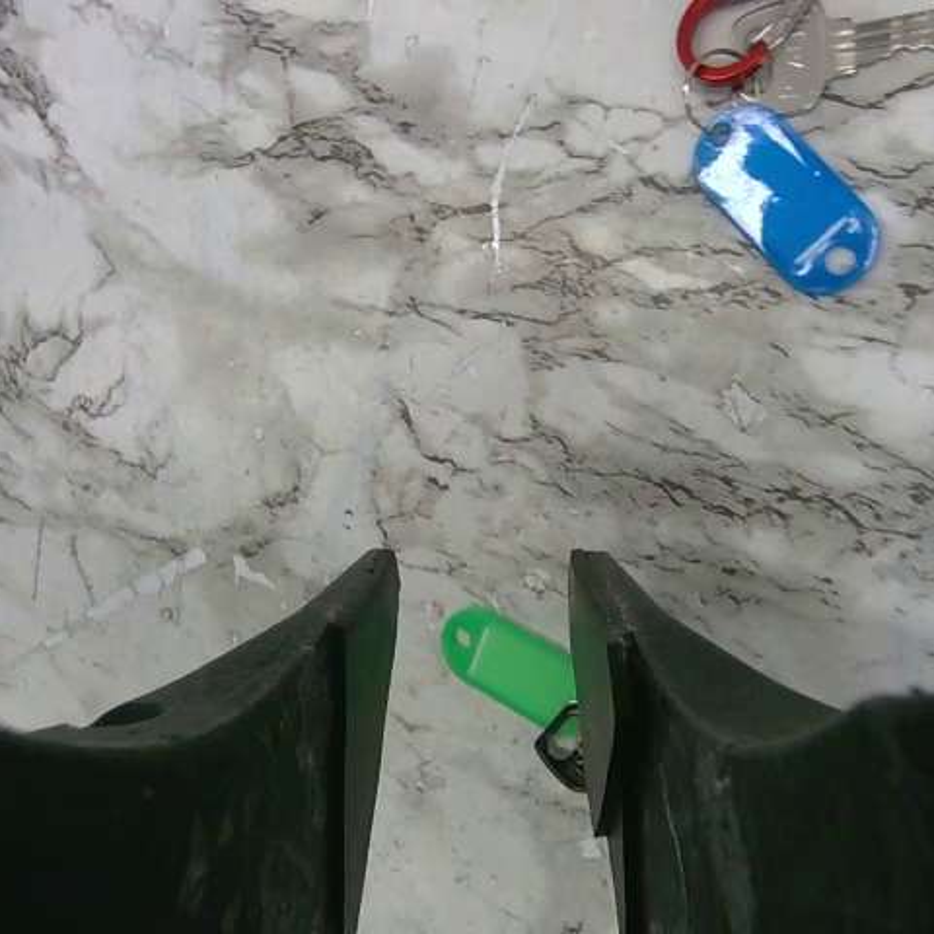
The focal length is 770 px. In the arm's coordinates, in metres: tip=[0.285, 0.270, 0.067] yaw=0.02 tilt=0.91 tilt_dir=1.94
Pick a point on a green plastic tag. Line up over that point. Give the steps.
Green plastic tag: at (499, 656)
Where the gripper would land: (571, 532)
Gap right in the image: about -0.021 m
Gap up in the image: about -0.035 m
Image right, in the arm's axes = (cos(yaw), sin(yaw)) = (cos(0.02), sin(0.02)) = (1.000, 0.020)
Image up, in the arm's axes = (-sin(yaw), cos(yaw)) = (-0.020, 1.000)
Move = gap right * image right + gap up * image up = -0.021 * (1.000, 0.020) + (-0.035) * (-0.020, 1.000) = (-0.020, -0.035) m
New position = tip + move = (0.285, 0.270) + (-0.020, -0.035) = (0.265, 0.235) m
Distance to move = sqrt((-0.020)^2 + (-0.035)^2) = 0.040 m
Lined up to begin with (within 0.02 m)? 0.040 >= 0.02, so no
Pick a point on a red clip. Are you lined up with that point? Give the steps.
Red clip: at (736, 72)
Where the gripper would land: (571, 532)
Gap right in the image: about 0.042 m
Gap up in the image: about 0.104 m
Image right, in the arm's axes = (cos(yaw), sin(yaw)) = (cos(0.02), sin(0.02)) = (1.000, 0.020)
Image up, in the arm's axes = (-sin(yaw), cos(yaw)) = (-0.020, 1.000)
Move = gap right * image right + gap up * image up = 0.042 * (1.000, 0.020) + 0.104 * (-0.020, 1.000) = (0.040, 0.105) m
New position = tip + move = (0.285, 0.270) + (0.040, 0.105) = (0.325, 0.375) m
Distance to move = sqrt(0.040^2 + 0.105^2) = 0.112 m
Lined up (within 0.02 m)? 0.112 >= 0.02, so no
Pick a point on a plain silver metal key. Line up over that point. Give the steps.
Plain silver metal key: at (827, 49)
Where the gripper would land: (571, 532)
Gap right in the image: about 0.061 m
Gap up in the image: about 0.109 m
Image right, in the arm's axes = (cos(yaw), sin(yaw)) = (cos(0.02), sin(0.02)) = (1.000, 0.020)
Image up, in the arm's axes = (-sin(yaw), cos(yaw)) = (-0.020, 1.000)
Move = gap right * image right + gap up * image up = 0.061 * (1.000, 0.020) + 0.109 * (-0.020, 1.000) = (0.059, 0.110) m
New position = tip + move = (0.285, 0.270) + (0.059, 0.110) = (0.344, 0.380) m
Distance to move = sqrt(0.059^2 + 0.110^2) = 0.125 m
Lined up to begin with (within 0.02 m)? 0.125 >= 0.02, so no
